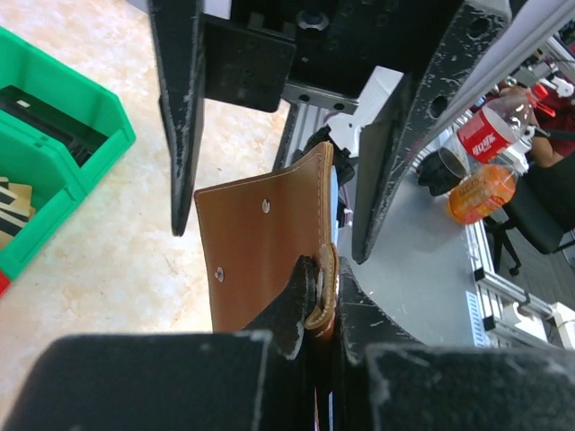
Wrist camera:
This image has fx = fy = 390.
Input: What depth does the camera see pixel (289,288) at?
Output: Pixel (289,288) sits about 109 millimetres away.
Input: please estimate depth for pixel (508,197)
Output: Approximately 872 millimetres.
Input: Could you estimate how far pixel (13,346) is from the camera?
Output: It's roughly 387 millimetres from the lens.
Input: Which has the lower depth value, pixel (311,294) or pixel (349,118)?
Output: That's pixel (311,294).
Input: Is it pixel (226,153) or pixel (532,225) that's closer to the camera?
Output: Pretty sure it's pixel (226,153).
